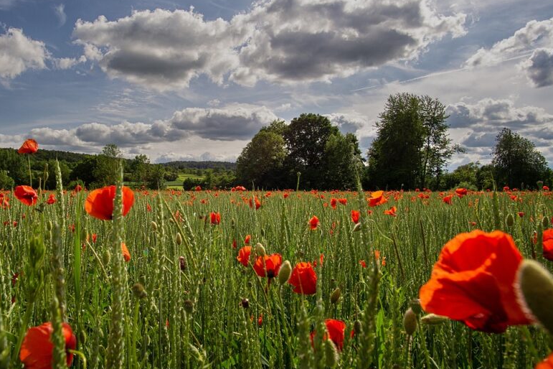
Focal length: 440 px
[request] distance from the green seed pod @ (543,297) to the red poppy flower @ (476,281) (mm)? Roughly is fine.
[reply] 77 millimetres
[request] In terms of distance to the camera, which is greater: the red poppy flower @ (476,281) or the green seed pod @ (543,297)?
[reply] the red poppy flower
